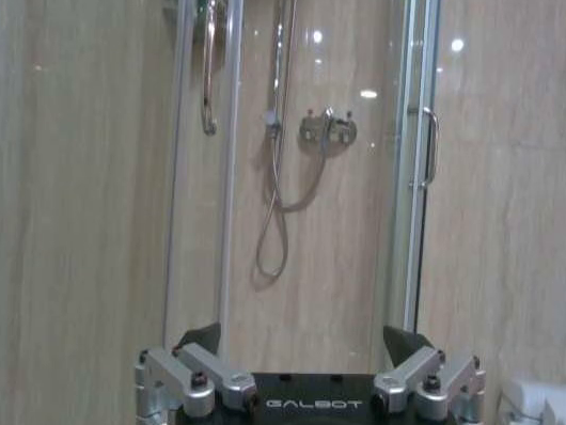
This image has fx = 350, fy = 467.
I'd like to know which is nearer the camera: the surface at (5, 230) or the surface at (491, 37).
the surface at (5, 230)
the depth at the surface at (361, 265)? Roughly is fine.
~1.3 m
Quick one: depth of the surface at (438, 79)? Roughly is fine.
~1.3 m
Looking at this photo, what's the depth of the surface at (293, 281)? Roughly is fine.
~1.3 m
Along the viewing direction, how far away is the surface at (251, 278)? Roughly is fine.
~1.3 m
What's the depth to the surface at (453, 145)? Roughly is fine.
~1.3 m
